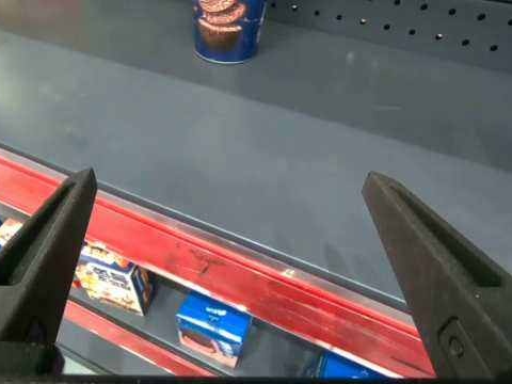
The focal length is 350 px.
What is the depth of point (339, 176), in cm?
26.1
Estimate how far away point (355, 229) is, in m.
0.231
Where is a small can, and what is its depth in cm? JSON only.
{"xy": [228, 19], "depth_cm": 31.6}
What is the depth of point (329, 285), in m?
0.208
